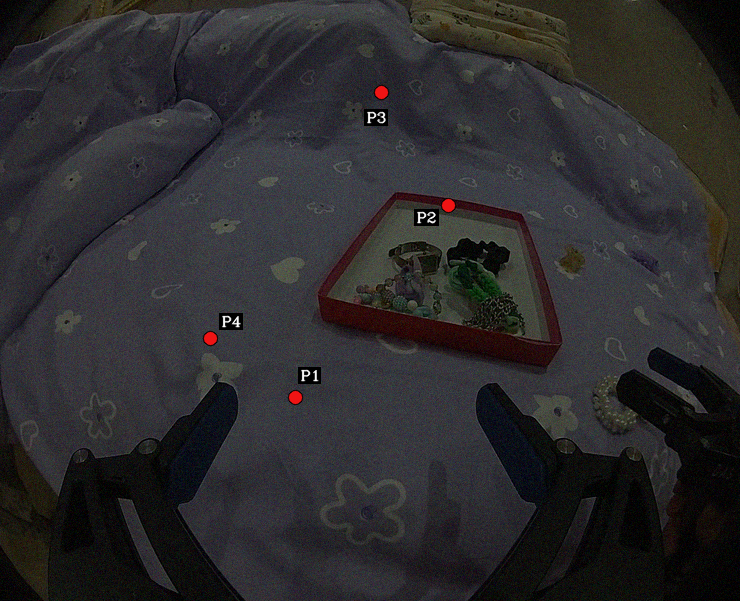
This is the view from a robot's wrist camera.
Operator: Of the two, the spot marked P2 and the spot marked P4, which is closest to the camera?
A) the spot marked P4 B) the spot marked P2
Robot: A)
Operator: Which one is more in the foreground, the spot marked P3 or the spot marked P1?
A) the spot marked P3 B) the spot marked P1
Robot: B)
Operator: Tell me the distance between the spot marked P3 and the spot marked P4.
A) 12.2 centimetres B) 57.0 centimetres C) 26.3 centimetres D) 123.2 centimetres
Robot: B)
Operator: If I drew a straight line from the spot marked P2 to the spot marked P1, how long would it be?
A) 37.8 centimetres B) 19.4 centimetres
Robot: A)
